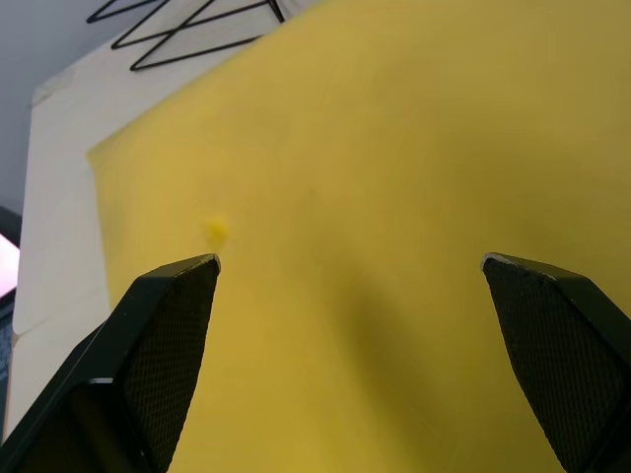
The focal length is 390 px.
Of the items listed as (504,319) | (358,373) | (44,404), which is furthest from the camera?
(358,373)

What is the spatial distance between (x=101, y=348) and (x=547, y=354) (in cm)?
8.0

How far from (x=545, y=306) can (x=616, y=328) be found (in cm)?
1.4

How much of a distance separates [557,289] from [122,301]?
8.0 cm

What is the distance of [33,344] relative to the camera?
0.275 m

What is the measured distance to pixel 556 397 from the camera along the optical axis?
0.232ft

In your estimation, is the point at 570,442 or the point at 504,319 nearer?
the point at 570,442

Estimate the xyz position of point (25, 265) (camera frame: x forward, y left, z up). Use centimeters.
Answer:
(33.1, 25.1, -3.0)

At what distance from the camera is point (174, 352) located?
0.232 feet

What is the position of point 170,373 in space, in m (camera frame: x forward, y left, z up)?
(0.069, 0.026, -0.026)

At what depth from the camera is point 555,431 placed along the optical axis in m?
0.071

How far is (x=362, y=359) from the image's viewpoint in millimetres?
154

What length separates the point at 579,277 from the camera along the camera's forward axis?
73 mm

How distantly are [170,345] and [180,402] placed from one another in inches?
0.56

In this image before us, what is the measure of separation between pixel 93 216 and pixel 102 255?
0.051 metres

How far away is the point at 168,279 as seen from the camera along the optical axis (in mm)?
72

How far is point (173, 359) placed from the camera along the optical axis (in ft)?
0.230

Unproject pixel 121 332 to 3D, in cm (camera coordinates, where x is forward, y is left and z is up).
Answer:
(6.0, 3.0, -1.6)

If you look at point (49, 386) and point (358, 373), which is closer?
point (49, 386)

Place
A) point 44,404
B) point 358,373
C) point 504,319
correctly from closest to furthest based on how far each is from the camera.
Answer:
point 44,404 → point 504,319 → point 358,373

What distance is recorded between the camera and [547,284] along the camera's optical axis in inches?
2.90
